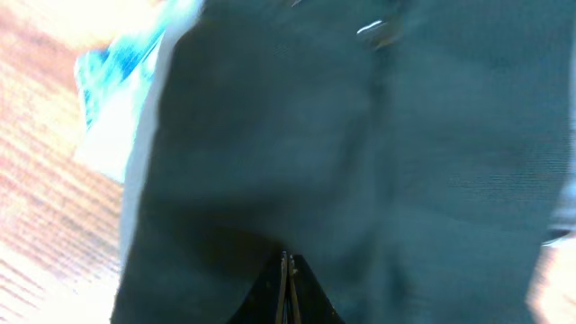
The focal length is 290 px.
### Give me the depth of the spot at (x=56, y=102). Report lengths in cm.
18.9 centimetres

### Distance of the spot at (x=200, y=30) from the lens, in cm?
17.7 centimetres

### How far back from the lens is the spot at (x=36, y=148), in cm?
18.7 centimetres

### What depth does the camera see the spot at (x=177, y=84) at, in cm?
17.6 centimetres

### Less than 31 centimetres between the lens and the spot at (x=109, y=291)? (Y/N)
Y

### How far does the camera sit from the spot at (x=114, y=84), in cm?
18.7 centimetres

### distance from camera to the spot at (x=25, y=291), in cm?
18.6 centimetres

